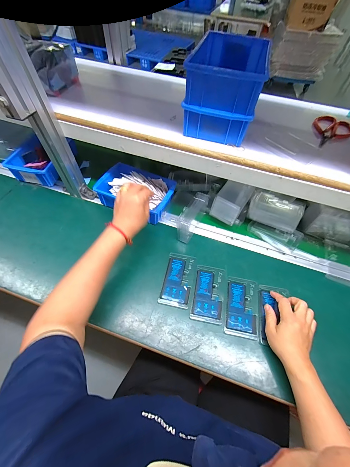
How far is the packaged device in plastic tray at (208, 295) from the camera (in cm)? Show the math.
Edge pixels: (214, 268), (205, 322)
Physical size ~ 12.6 cm
Size in pixels = sqrt((214 - 205)**2 + (322 - 268)**2) = 55 px
Focal length ~ 200 px
Depth = focal length * physical size / size in pixels = 200 * 12.6 / 55 = 45.8 cm
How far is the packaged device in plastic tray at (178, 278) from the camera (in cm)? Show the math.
Edge pixels: (183, 256), (171, 306)
Physical size ~ 12.3 cm
Size in pixels = sqrt((183 - 171)**2 + (306 - 256)**2) = 51 px
Depth = focal length * physical size / size in pixels = 200 * 12.3 / 51 = 48.2 cm
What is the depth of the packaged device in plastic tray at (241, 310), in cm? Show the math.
Edge pixels: (245, 281), (241, 336)
Physical size ~ 12.4 cm
Size in pixels = sqrt((245 - 241)**2 + (336 - 281)**2) = 55 px
Depth = focal length * physical size / size in pixels = 200 * 12.4 / 55 = 45.1 cm
